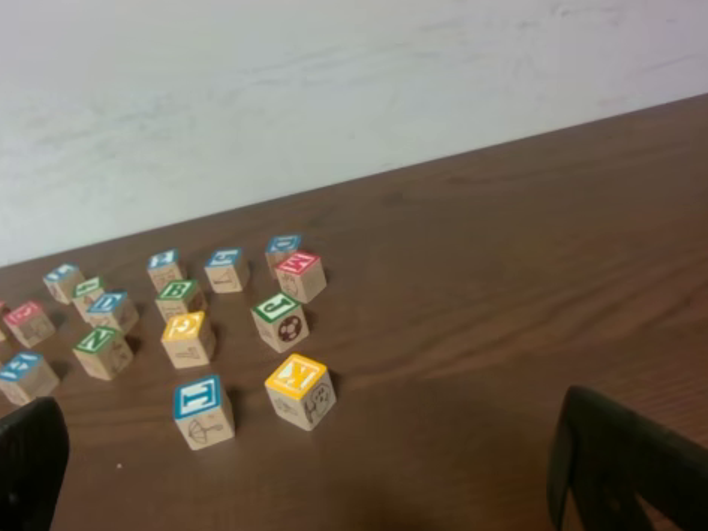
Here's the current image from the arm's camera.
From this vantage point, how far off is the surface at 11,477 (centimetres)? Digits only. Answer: 7.2
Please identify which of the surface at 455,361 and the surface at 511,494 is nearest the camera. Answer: surface at 511,494
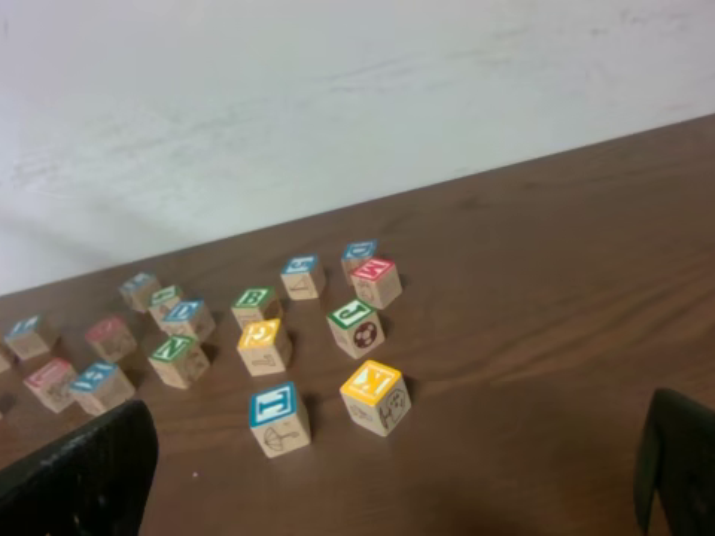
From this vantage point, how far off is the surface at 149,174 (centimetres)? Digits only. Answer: 60.8
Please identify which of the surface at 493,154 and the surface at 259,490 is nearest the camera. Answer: surface at 259,490
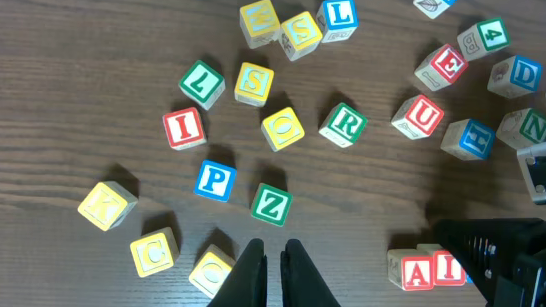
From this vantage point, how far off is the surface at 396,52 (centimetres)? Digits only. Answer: 33.9
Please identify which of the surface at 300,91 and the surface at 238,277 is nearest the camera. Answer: surface at 238,277
